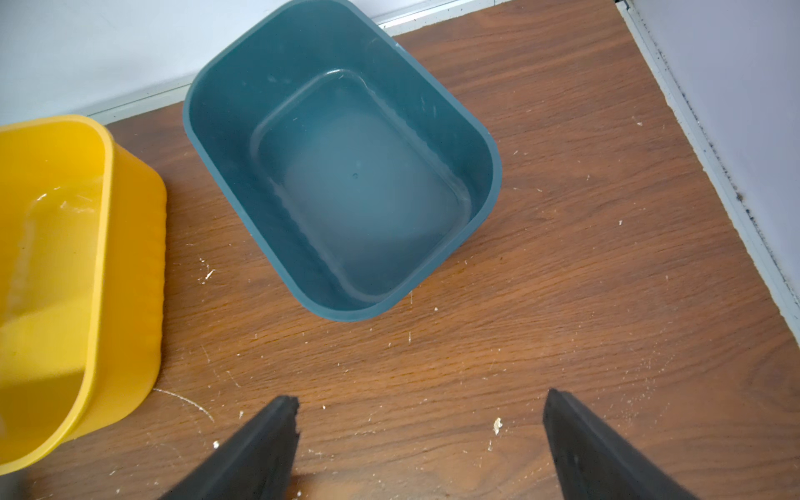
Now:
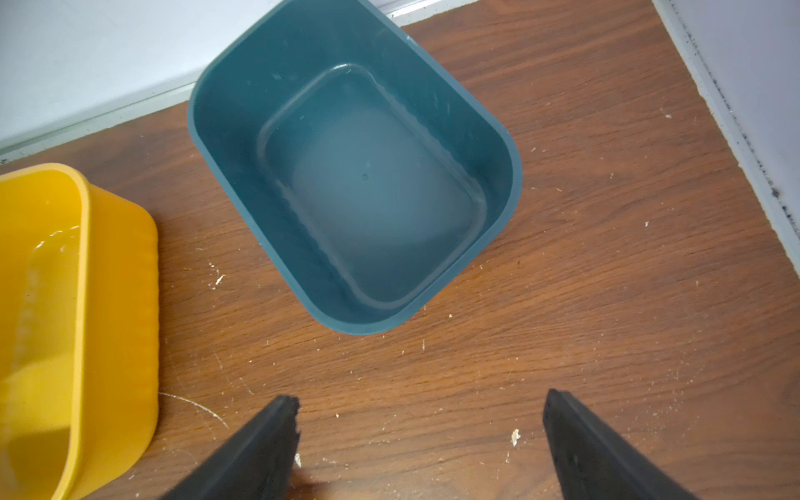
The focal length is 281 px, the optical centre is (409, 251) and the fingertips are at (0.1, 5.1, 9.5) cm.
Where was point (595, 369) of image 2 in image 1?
[573, 359]
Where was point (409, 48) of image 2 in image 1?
[399, 55]
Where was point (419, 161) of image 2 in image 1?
[408, 162]
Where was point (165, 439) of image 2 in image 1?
[149, 434]
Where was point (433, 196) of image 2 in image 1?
[421, 195]
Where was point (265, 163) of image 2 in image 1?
[258, 161]
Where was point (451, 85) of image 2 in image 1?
[437, 90]
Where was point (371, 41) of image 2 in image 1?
[363, 49]
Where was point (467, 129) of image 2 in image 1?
[452, 131]
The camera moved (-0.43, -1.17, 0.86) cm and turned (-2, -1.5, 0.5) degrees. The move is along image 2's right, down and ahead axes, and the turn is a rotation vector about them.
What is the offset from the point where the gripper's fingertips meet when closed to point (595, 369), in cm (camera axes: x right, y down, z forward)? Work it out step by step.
Match in image 1: (573, 359)
Lens distortion: small
Without the rotation = (573, 359) rotated by (2, 1.5, -0.5) degrees = (582, 348)
Shift in y = 348 - 369 = -21 px
Pixels from centre = 348 - 251 = 97 px
Depth = (focal length × move down - pixels from centre × move ahead) / shift = (281 × (-1.17) - 97 × 0.86) / (-21) = (-328.77 - 83.42) / (-21) = -412.19 / (-21) = 19.6 cm
Right of the camera ≈ 13.0 cm
Down from the camera ≈ 7.7 cm
Offset = (right, down, depth) - fingertips = (13.0, 7.7, 19.6) - (0.1, 5.1, 9.5) = (12.9, 2.6, 10.1) cm
Is that point where the fingertips would close? no
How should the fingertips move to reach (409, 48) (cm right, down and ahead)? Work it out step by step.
Match in image 1: (399, 55)
Lens distortion: small
Without the rotation = (399, 55) rotated by (2, 1.5, -0.5) degrees = (404, 40)
Shift in y = 40 - 48 = -8 px, too small to triangulate
Estimated depth ≈ 19.5 cm
Right of the camera ≈ 0.0 cm
Down from the camera ≈ -13.2 cm
Offset = (right, down, depth) - fingertips = (0.0, -13.2, 19.5) - (0.1, 5.1, 9.5) = (-0.1, -18.3, 10.0) cm
Is that point where the fingertips would close? no
